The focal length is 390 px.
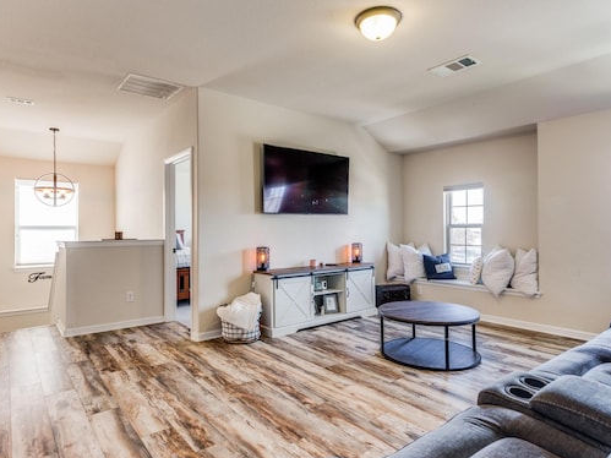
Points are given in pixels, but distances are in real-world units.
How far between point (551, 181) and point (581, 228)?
0.58m

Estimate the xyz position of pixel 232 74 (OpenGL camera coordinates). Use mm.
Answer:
(-720, 1520, -3775)

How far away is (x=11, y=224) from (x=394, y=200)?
6.27m

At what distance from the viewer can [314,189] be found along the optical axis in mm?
5025

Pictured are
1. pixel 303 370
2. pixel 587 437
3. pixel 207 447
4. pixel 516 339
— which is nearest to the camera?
pixel 587 437

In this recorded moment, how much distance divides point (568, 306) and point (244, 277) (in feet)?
11.8

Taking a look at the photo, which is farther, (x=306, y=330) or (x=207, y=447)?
(x=306, y=330)

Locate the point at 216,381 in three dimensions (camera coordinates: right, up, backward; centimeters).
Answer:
(-71, -121, -311)

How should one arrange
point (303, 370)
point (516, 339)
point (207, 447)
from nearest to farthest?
point (207, 447)
point (303, 370)
point (516, 339)

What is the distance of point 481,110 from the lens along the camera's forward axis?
178 inches

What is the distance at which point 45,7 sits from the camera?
2580 mm

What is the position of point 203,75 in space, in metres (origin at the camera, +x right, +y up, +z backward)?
(-1.00, 1.51, -3.79)

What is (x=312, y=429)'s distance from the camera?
2.37 metres

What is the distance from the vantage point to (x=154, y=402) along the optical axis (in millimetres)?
2749

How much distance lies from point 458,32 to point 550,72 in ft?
4.56

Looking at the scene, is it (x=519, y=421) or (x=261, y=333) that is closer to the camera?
(x=519, y=421)

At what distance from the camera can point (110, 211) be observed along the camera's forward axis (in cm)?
725

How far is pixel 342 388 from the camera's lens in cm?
294

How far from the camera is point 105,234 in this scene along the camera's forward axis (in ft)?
23.7

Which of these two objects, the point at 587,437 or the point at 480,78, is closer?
the point at 587,437

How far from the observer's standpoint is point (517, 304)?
4.63 metres

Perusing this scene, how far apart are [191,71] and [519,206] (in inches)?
165

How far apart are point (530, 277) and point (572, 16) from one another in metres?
2.86
